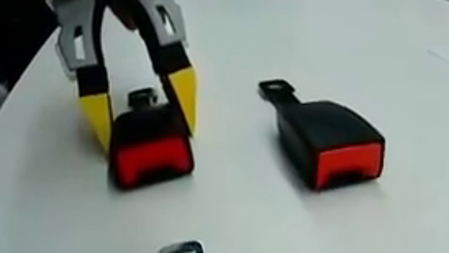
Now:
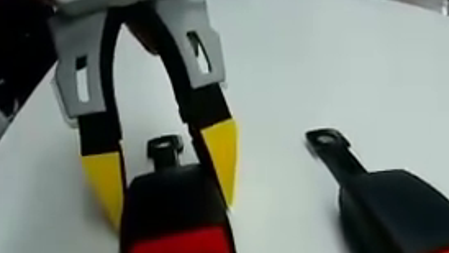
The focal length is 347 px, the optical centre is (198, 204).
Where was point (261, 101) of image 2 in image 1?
[226, 63]
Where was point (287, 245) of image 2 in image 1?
[236, 157]
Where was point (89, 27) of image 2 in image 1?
[83, 4]
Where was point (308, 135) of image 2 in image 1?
[261, 84]
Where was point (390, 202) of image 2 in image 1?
[314, 120]
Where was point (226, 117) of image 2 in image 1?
[187, 65]
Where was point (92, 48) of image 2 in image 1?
[86, 20]
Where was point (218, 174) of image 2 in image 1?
[183, 107]
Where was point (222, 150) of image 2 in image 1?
[185, 90]
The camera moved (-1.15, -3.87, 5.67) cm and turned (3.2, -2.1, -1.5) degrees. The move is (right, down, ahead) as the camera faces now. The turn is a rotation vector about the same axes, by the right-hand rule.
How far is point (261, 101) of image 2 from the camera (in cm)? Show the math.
Match in image 1: (226, 63)
Lens distortion: too large to triangulate
Estimated depth ≈ 32.5 cm
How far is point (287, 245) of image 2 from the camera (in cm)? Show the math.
Match in image 1: (236, 157)
Lens distortion: small
Without the rotation = (236, 157) rotated by (-3.2, 2.1, 1.5) degrees = (250, 178)
Parallax in y = 178 - 245 = -67 px
Pixels from centre = 178 - 204 = -26 px
Depth = (focal length · move down - pixels from centre · move ahead) / parallax = (347 · (-3.87) - (-26) · 5.67) / (-67) = (-1342.89 - (-147.42)) / (-67) = -1195.47 / (-67) = 17.8 cm
